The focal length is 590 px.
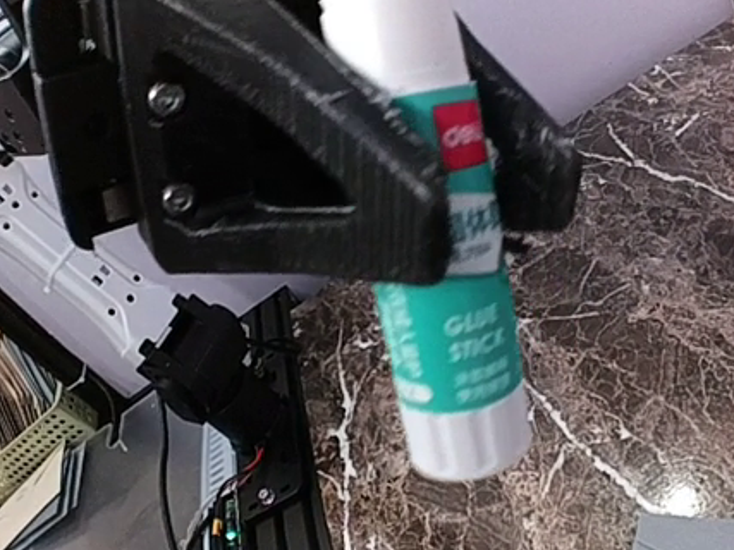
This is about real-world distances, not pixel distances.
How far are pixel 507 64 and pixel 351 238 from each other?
0.60 m

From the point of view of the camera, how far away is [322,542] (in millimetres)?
409

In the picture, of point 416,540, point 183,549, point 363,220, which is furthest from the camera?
point 183,549

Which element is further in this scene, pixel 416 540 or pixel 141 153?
pixel 416 540

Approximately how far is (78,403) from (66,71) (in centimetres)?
71.1

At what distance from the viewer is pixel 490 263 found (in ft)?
0.29

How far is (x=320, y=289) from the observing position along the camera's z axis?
69.2cm

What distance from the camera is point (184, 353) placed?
0.45 m

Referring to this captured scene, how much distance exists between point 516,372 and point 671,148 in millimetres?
490

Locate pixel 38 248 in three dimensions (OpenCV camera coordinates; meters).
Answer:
(-0.253, -0.022, 0.406)

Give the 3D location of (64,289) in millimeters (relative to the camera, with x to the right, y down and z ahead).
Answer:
(-235, 10, 417)

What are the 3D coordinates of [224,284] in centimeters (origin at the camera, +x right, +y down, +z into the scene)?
(-17.4, 1.1, 70.5)

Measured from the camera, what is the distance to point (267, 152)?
0.12 m

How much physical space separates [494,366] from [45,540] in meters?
0.76

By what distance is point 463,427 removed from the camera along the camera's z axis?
91mm

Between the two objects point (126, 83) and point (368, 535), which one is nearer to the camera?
point (126, 83)

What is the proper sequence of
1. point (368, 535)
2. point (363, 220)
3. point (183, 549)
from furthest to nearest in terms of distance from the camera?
point (183, 549)
point (368, 535)
point (363, 220)

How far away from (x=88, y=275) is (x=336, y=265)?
0.39 metres

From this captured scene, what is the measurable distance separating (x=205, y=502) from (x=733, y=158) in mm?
566

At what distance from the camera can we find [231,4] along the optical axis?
0.297 ft

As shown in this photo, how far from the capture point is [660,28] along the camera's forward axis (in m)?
0.62

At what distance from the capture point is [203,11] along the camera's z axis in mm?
90
